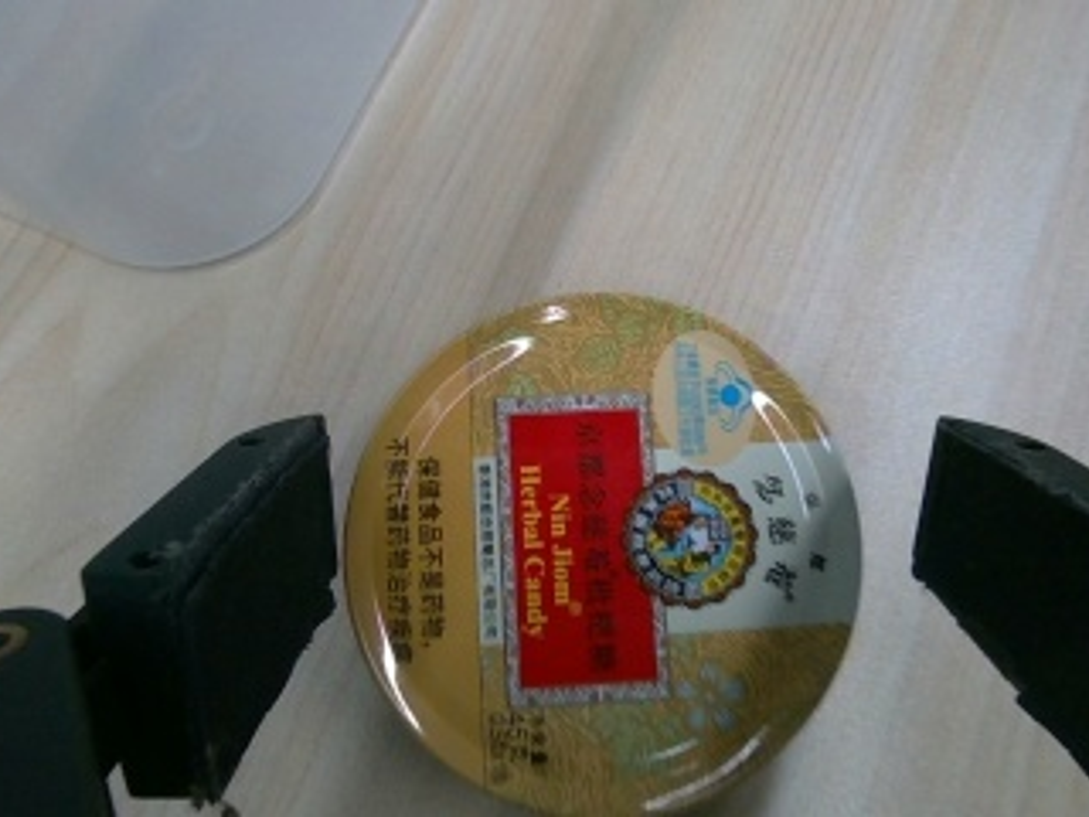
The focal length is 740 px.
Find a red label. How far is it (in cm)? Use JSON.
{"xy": [583, 634], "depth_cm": 9.7}
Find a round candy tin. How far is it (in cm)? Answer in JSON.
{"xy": [604, 553], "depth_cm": 9.9}
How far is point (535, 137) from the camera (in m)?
0.136
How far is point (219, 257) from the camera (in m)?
0.130
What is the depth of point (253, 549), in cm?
7.3
